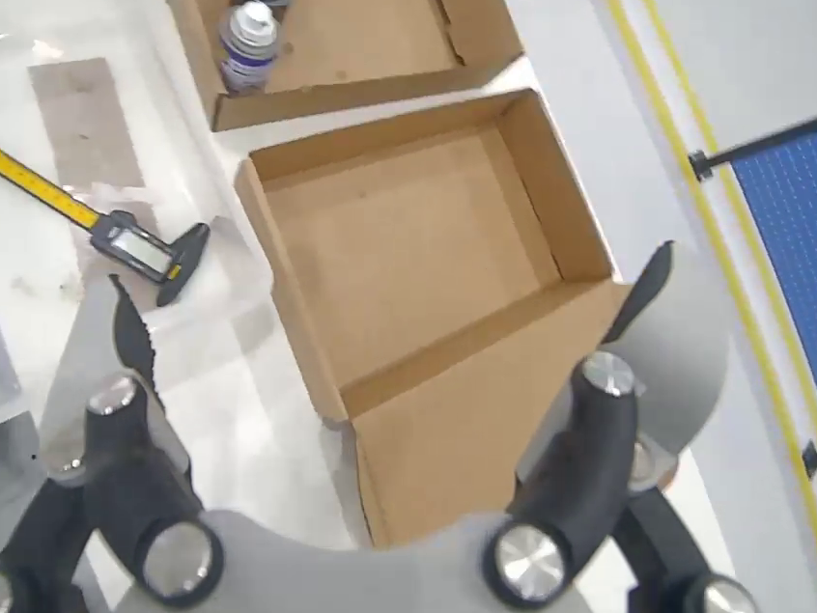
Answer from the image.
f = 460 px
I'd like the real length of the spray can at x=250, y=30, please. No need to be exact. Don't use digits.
sixty-three millimetres

